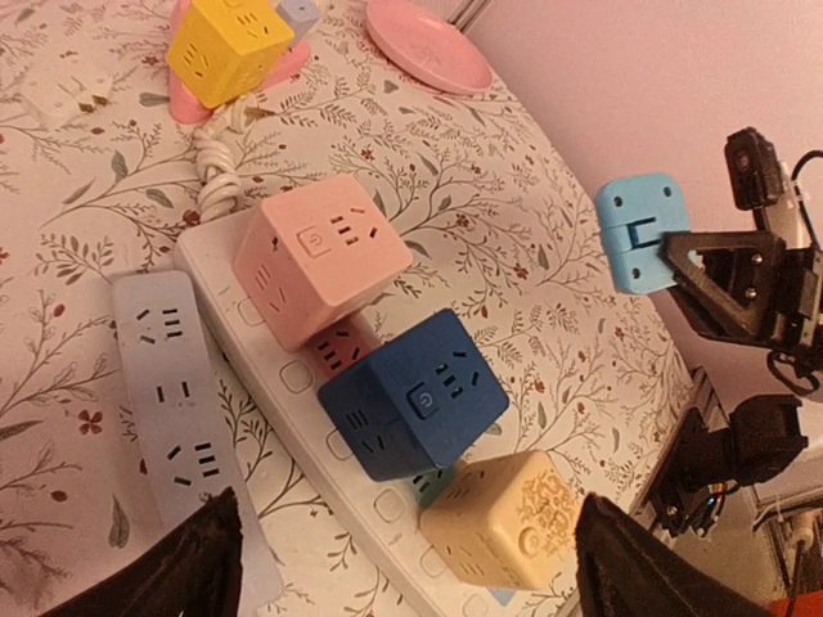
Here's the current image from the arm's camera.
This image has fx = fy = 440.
If crop_x is updated from the blue cube at 409,408's center x to the white socket strip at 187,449's center x, does the crop move toward the right or left?
Options: right | left
left
If the white socket strip and the blue cube at 409,408 swapped places, which way would the blue cube at 409,408 have to move across the image, left or right?
Options: left | right
left
If the screen darkens row by row starting at the top, which of the white socket strip or the pink cube at 322,251 goes dark first?
Options: the pink cube | the white socket strip
the pink cube
